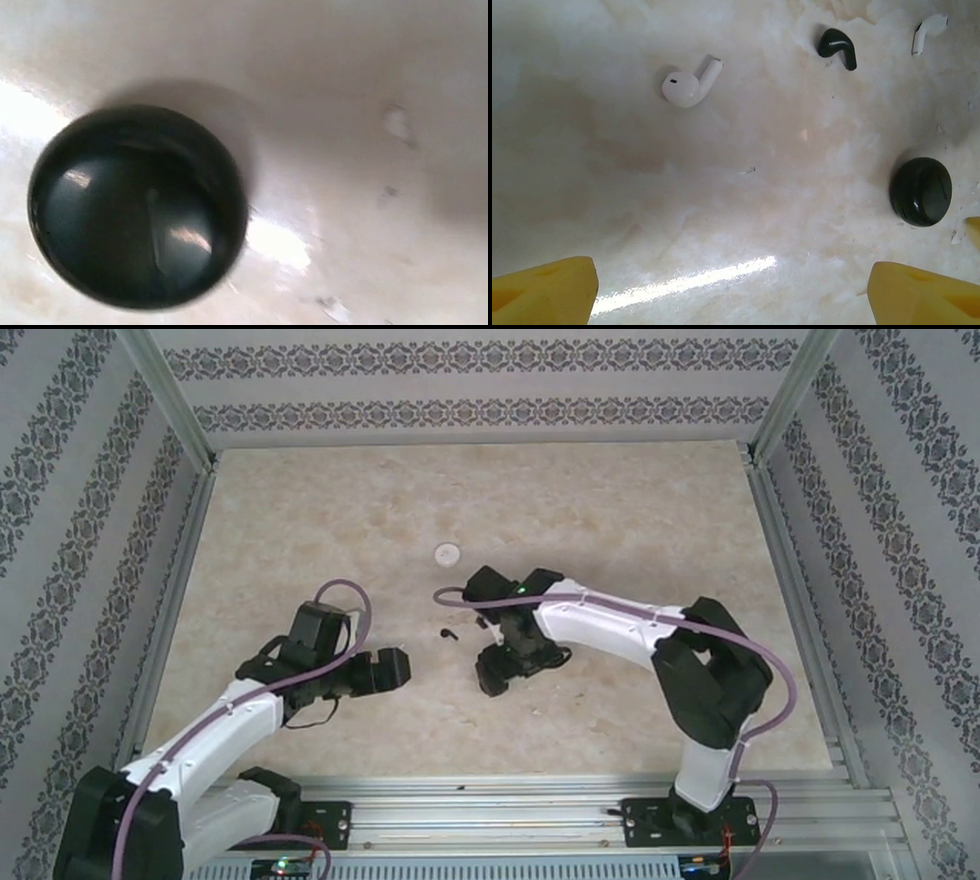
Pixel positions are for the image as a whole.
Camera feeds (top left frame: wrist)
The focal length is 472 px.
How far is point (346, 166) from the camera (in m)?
0.11
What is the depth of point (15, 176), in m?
0.12
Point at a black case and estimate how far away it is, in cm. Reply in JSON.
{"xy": [135, 206], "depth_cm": 9.8}
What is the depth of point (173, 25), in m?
0.10
